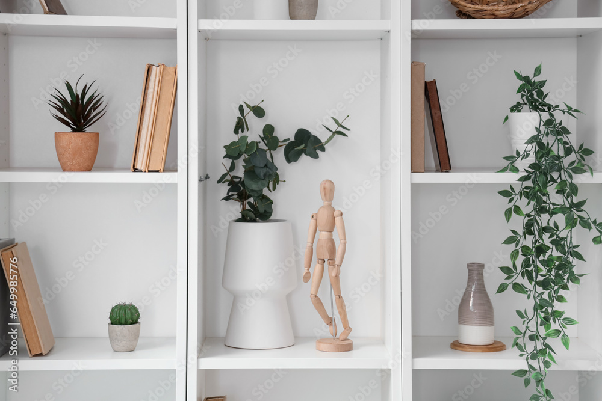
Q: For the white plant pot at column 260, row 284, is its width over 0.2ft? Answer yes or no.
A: yes
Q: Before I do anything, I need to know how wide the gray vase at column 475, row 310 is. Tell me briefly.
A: 0.2ft
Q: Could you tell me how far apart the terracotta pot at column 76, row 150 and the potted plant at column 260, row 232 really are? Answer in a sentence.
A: I get 1.2ft.
